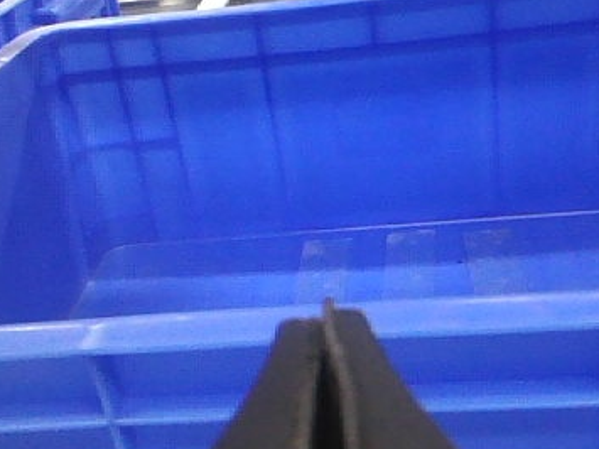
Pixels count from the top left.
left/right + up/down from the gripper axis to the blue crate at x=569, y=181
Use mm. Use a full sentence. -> The alignment correction needed for the blue crate at x=569, y=181 in the gripper's own frame is 160 mm to the right and 127 mm down.
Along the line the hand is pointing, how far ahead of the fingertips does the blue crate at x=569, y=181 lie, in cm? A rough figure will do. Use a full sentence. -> To be level with the blue crate at x=569, y=181, the gripper must still advance 37 cm.
